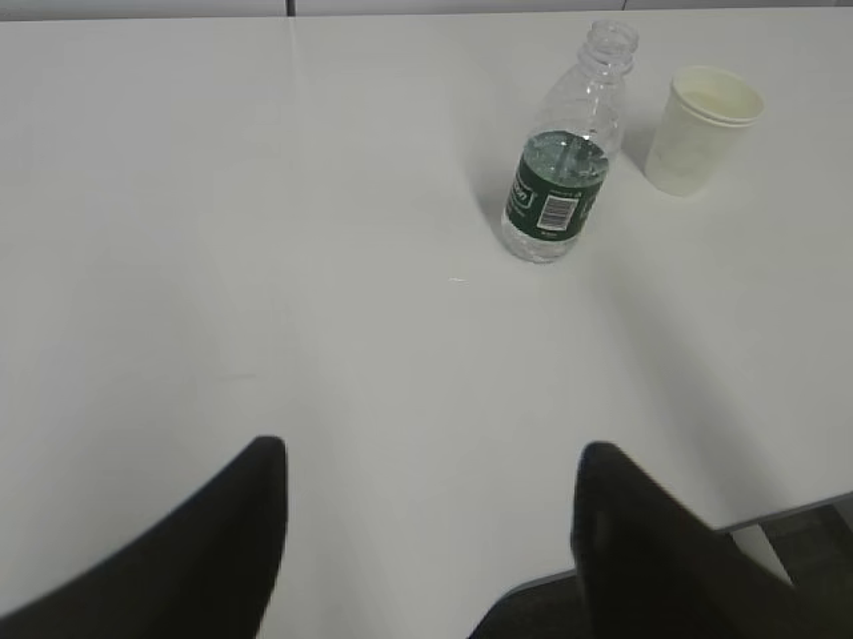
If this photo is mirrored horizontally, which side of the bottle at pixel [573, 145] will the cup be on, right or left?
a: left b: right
a
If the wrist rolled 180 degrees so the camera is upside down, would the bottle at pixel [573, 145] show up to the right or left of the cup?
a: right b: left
a
